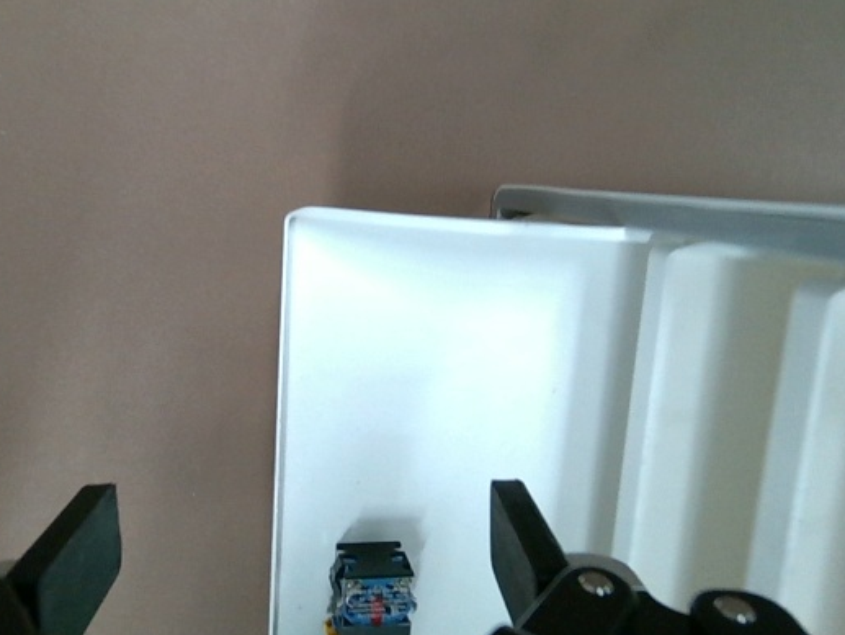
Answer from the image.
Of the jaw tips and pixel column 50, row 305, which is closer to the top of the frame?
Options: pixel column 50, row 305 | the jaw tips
pixel column 50, row 305
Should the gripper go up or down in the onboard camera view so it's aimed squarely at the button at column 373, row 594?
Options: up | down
down
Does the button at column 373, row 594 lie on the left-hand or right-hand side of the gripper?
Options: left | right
right
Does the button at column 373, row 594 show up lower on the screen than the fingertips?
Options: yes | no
yes
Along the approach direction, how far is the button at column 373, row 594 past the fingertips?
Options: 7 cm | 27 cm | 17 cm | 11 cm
11 cm
